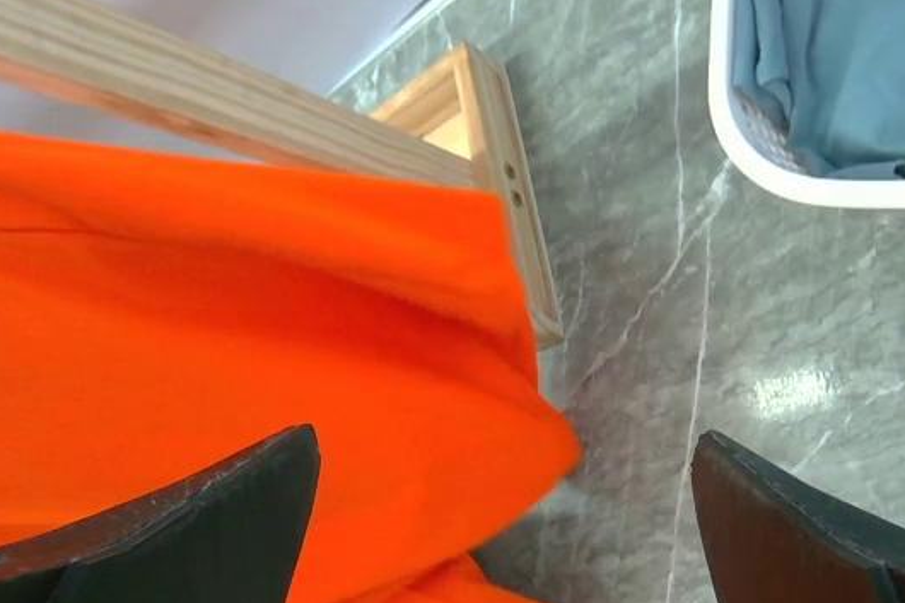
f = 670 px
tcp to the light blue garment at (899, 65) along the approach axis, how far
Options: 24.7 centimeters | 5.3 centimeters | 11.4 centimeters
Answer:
24.7 centimeters
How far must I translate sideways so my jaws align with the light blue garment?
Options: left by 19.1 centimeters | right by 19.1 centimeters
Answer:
right by 19.1 centimeters
